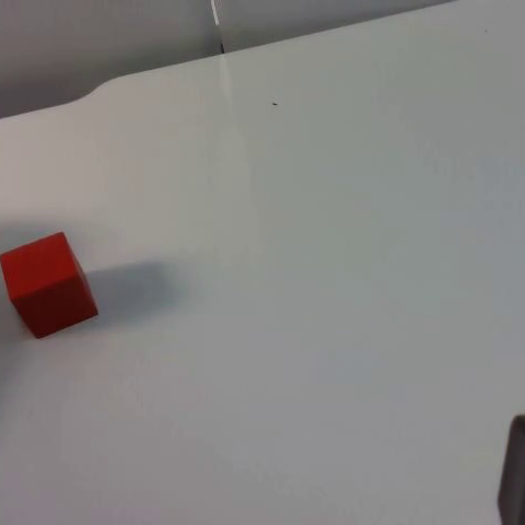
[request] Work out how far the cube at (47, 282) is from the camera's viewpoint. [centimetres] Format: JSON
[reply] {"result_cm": 48.0}
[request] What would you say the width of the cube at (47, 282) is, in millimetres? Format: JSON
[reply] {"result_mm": 52}
